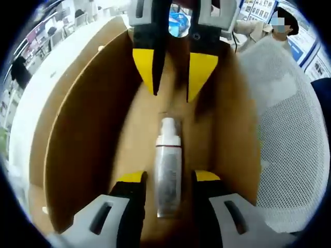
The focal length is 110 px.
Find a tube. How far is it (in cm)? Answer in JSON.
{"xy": [168, 170], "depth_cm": 9.7}
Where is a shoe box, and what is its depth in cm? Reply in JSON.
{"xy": [87, 134], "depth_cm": 9.3}
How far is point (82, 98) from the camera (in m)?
0.08
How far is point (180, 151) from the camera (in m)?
0.11
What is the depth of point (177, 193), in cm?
8.9
